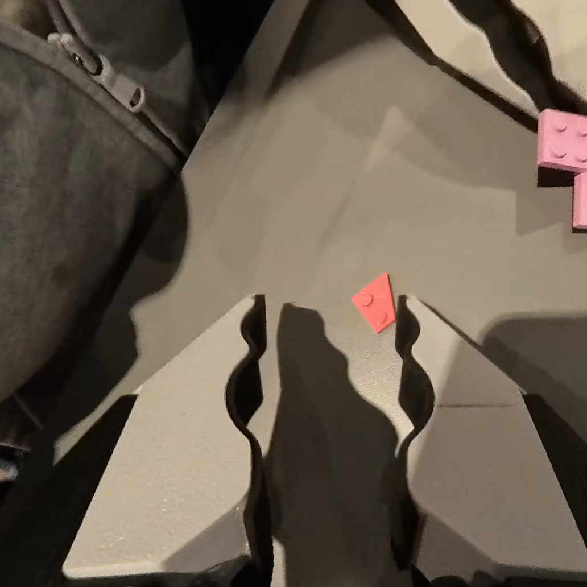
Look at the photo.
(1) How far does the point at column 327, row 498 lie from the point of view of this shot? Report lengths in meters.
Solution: 0.148 meters
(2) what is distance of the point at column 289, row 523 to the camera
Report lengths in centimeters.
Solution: 15.0 centimeters
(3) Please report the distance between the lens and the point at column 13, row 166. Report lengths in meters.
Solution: 0.159 meters
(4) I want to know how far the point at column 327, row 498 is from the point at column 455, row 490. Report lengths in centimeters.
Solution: 8.9 centimeters
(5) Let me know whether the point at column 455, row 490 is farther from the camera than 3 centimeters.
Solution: yep
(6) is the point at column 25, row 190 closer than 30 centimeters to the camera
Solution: yep
